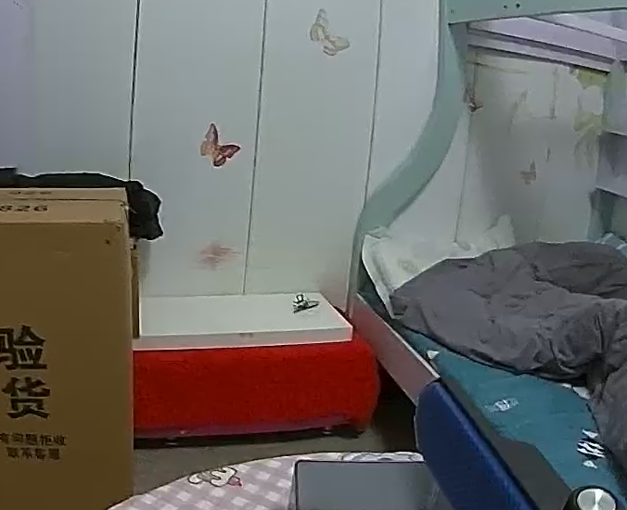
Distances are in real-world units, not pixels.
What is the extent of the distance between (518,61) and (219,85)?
1139 millimetres

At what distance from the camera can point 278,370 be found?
1623 millimetres

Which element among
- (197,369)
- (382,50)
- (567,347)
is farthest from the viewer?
(382,50)

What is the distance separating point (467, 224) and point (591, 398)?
3.061 ft

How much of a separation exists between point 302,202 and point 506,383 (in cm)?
89.0

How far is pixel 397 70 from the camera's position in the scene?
1853mm

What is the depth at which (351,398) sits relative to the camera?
5.720 ft

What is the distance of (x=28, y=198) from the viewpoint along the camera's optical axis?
1.118 metres

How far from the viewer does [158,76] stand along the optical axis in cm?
161.8

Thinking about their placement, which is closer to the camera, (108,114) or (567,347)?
(567,347)

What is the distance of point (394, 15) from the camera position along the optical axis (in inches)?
70.72

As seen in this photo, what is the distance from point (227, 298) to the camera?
185.6 cm

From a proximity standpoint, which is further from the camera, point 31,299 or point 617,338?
point 617,338

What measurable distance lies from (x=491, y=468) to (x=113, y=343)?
1100mm

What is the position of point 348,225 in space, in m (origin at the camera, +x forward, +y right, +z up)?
(1.954, 0.120, 0.099)

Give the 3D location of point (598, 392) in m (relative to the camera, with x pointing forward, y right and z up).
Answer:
(1.264, 0.719, -0.336)

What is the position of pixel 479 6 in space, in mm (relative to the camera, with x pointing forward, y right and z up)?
(1639, 554, 756)

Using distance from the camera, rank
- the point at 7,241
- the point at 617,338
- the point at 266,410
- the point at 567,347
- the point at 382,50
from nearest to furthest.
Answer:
the point at 7,241, the point at 617,338, the point at 567,347, the point at 266,410, the point at 382,50

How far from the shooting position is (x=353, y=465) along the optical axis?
49.3cm

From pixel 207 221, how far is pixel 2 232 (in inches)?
35.09

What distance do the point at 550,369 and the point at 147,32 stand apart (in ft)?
4.831

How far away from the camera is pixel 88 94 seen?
156.2 centimetres
